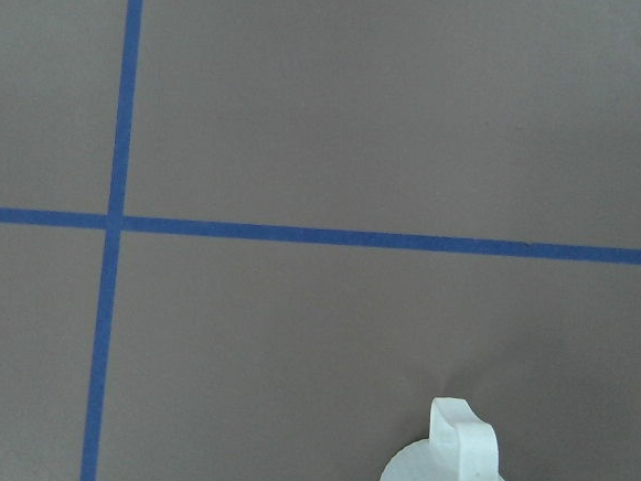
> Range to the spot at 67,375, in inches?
12.9 inches
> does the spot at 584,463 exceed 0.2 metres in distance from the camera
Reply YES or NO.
YES
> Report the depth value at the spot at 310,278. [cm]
33.0 centimetres
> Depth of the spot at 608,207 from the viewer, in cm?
32.9 centimetres
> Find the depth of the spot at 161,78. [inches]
13.4 inches
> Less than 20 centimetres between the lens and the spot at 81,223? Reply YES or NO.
NO
